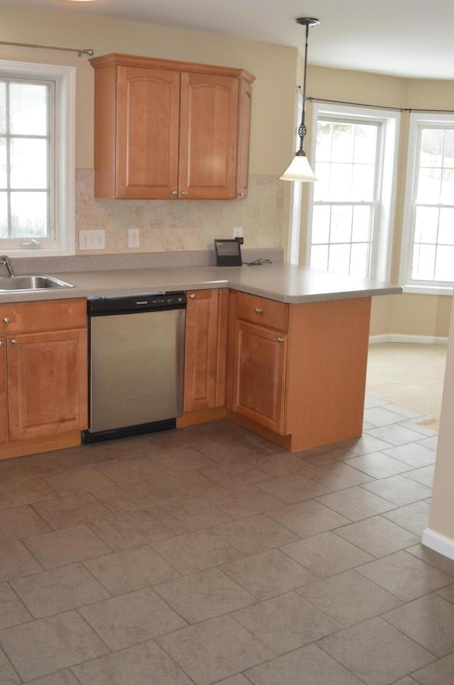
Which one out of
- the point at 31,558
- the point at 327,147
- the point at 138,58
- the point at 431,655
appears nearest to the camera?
the point at 431,655

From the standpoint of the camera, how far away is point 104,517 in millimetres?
3347

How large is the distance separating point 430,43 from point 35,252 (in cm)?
289

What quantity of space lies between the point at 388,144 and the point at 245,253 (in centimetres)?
235

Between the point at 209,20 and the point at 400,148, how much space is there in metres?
2.97

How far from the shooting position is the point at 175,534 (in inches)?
126

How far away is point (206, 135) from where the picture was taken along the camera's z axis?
15.2 ft

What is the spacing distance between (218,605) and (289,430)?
159cm

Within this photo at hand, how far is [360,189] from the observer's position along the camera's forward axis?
6.82 meters

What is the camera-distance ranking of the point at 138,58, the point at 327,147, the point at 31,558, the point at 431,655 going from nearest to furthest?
the point at 431,655, the point at 31,558, the point at 138,58, the point at 327,147

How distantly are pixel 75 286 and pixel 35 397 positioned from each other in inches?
24.4

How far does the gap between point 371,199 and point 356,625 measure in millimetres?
4965

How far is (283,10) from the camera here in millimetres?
4099

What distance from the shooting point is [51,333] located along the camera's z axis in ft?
12.8

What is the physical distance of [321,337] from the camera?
418 cm

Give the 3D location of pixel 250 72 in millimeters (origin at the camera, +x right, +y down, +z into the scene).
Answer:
(157, -1814, 5057)

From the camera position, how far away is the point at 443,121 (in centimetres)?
683

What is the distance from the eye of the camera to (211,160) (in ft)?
15.4

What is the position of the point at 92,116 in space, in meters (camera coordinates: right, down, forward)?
(-0.80, -1.35, 4.50)

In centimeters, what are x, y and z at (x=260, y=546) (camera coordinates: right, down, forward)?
(14, 85, 314)

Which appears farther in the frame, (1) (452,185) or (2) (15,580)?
(1) (452,185)

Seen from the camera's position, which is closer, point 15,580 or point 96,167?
point 15,580

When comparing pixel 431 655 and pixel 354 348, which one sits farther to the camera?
pixel 354 348
